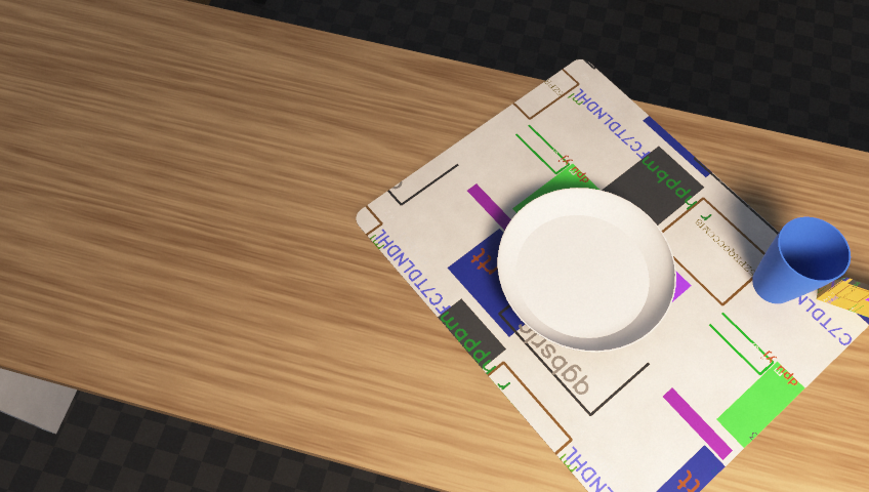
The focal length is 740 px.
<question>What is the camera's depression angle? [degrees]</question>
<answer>65</answer>
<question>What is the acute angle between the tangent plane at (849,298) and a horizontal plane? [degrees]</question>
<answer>90</answer>
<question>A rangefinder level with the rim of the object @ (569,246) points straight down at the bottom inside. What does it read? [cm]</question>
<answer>2.7</answer>
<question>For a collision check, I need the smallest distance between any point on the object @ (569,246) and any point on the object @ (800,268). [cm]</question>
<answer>9.9</answer>
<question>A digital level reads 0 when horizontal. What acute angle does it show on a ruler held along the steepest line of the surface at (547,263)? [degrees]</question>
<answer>0</answer>
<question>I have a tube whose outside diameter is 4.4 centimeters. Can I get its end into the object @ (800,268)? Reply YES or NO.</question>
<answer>YES</answer>
